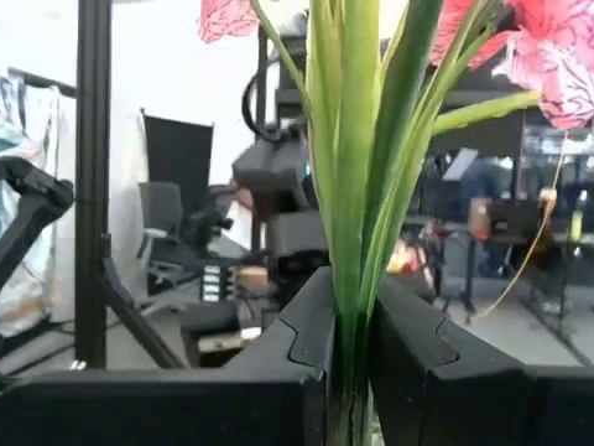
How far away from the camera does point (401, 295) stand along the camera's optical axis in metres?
0.084

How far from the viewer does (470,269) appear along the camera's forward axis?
13.677ft

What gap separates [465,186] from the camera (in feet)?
13.579

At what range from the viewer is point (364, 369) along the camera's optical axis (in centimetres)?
9.1

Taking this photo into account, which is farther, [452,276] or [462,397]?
[452,276]

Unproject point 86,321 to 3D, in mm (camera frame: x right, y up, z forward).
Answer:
(-310, -145, 605)

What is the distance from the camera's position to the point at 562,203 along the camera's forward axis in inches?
158.59

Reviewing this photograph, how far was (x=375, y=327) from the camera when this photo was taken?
84 millimetres

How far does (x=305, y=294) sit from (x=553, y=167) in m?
4.748

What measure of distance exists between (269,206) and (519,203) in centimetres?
401.0

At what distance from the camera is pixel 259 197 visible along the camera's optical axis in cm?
32.7

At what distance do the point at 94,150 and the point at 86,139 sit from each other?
1.9cm

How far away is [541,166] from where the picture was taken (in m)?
4.012

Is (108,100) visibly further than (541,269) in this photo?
No

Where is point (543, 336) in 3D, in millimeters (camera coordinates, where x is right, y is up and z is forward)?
(2067, -947, 3246)

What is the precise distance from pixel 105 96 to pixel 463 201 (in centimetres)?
410.1

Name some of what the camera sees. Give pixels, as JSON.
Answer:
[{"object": "blooms", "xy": [555, 50]}]

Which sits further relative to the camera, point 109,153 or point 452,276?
point 452,276
